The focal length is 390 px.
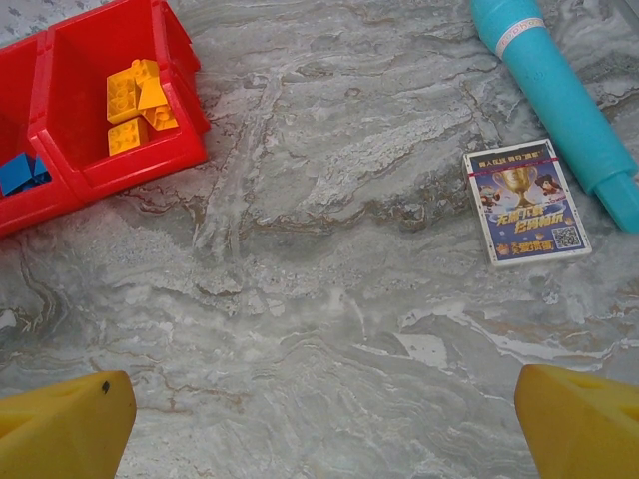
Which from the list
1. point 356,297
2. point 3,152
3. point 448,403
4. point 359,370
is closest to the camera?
point 448,403

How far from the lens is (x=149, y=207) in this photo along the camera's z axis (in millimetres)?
361

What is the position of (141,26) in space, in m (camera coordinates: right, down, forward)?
(-0.179, -0.213, 0.385)

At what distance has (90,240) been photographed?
1.188 ft

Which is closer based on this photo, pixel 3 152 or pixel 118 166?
pixel 118 166

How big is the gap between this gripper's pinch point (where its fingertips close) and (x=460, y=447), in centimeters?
18.3

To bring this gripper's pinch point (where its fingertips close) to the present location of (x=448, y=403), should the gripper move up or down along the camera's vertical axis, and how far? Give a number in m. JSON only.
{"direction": "down", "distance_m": 0.067}

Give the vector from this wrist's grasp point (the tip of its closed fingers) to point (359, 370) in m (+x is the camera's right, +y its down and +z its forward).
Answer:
(0.025, 0.052, 0.168)

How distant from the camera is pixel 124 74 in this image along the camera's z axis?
15.95 inches

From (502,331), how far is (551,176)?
0.366 feet

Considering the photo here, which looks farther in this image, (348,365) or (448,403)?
(348,365)

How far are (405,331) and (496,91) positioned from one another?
21.5 cm

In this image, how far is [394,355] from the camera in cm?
26.0

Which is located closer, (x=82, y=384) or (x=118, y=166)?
(x=82, y=384)

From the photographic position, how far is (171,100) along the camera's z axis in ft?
1.014

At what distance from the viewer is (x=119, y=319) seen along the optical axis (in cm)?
32.1

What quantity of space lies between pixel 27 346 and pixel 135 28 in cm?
31.5

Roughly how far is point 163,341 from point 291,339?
0.105 meters

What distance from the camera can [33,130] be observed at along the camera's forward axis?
12.53 inches

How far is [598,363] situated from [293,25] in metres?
0.406

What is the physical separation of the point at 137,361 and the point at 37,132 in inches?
8.04

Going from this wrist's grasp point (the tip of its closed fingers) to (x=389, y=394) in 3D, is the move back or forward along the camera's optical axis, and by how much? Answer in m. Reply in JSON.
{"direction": "forward", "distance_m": 0.158}

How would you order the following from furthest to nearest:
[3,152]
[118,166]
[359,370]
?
[3,152] → [118,166] → [359,370]

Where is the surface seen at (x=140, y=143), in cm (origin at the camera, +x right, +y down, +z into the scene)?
(-17.1, -9.2, 36.7)

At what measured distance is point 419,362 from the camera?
0.255 metres

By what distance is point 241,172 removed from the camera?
0.352 m

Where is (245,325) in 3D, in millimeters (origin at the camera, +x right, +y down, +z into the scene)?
(-57, 65, 293)
